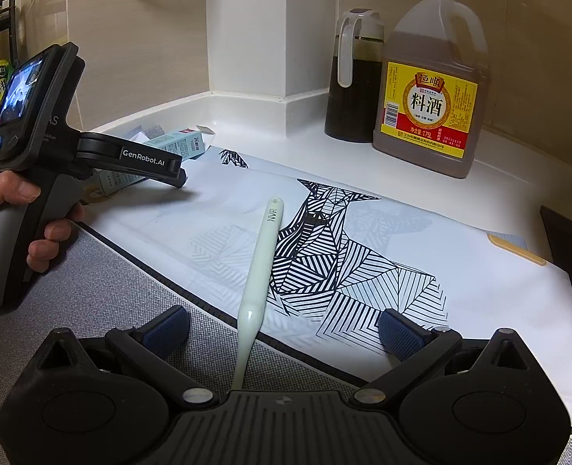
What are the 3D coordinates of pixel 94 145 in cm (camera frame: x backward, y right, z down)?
(-16.8, -13.5, -6.3)

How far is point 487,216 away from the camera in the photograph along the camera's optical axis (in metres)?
0.262

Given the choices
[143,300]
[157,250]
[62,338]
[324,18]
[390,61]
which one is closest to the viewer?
[62,338]

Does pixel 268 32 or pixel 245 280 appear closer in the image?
pixel 245 280

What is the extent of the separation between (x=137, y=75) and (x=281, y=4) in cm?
21.9

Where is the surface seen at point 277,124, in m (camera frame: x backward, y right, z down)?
(-0.403, -0.013, -0.156)

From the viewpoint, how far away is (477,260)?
170 millimetres

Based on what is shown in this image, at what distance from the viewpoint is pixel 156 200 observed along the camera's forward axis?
0.253 meters

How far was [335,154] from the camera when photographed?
370 millimetres

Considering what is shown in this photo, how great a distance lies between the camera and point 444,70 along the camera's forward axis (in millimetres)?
267

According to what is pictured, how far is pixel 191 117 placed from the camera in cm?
42.4

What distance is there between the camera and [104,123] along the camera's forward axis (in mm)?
320

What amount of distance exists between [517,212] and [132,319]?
39.6 cm

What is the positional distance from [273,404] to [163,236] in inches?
7.21

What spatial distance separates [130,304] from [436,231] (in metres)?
0.213

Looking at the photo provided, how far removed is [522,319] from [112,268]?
0.273 meters

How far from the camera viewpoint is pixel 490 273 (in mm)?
159

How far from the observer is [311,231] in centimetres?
20.7

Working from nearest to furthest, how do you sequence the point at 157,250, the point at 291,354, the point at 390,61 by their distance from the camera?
the point at 291,354 < the point at 157,250 < the point at 390,61

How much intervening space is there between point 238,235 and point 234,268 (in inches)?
1.33

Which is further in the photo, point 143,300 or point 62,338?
point 143,300

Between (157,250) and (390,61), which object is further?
(390,61)

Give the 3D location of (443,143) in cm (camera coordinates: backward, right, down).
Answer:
(-31.3, 19.4, -11.2)
